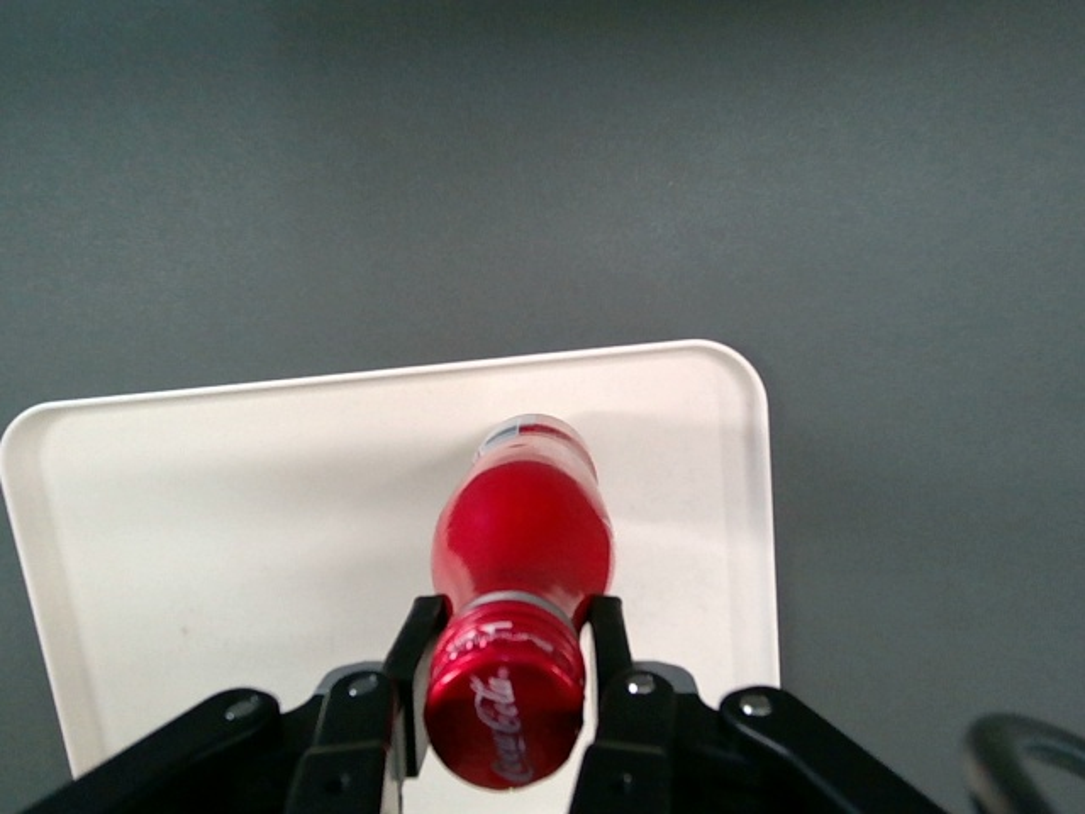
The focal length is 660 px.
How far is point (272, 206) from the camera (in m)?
0.307
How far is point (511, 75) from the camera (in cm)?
29.6
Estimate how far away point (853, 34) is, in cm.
29.0
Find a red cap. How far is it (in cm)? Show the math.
Location: (506, 674)
Opposite edges: (428, 694), (584, 694)
Span in pixels = 584 - 428 = 156 px
Physical span ≈ 2.7 cm
Distance from the camera = focal length * physical span / span in pixels = 660 * 2.7 / 156 = 11.4 cm
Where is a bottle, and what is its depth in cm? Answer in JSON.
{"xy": [521, 538], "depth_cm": 15.3}
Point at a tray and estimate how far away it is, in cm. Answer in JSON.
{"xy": [216, 538], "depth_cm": 33.3}
